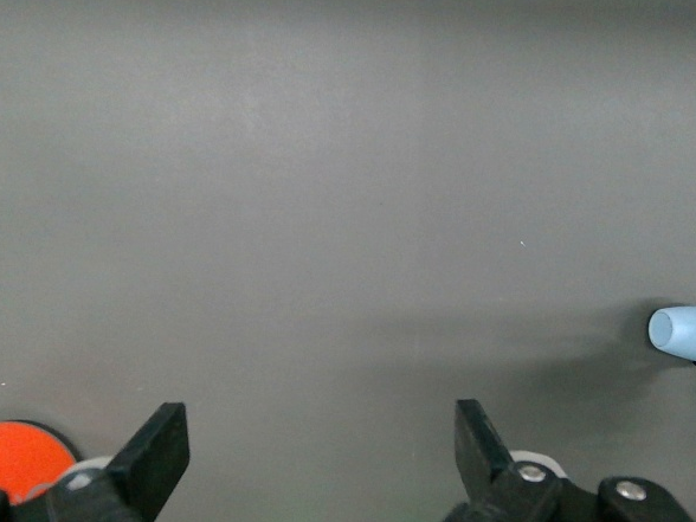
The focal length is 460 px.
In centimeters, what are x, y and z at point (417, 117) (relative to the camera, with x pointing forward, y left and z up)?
(56.8, -8.6, 17.8)

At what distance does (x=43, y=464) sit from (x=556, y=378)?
0.692m

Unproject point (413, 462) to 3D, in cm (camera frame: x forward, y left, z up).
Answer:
(63.9, -9.2, -28.1)

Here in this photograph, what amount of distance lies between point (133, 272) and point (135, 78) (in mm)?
243

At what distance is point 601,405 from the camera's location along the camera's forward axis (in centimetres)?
62.6

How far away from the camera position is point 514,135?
22.50 inches

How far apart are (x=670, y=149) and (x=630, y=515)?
0.631 metres

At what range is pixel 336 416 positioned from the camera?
2.062ft

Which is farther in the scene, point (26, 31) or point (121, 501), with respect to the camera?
point (26, 31)

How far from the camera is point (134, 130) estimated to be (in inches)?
22.47

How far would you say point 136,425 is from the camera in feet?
2.065

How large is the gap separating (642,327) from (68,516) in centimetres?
68.7

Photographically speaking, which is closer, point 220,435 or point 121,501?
point 121,501

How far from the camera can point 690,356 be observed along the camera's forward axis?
565 millimetres

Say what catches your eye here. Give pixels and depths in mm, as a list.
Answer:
- orange-red can (11, 457): 598 mm
- cup (687, 333): 549 mm

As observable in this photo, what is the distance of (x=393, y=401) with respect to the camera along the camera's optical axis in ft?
2.052

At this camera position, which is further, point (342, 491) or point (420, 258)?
point (342, 491)

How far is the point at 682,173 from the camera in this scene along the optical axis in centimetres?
57.9
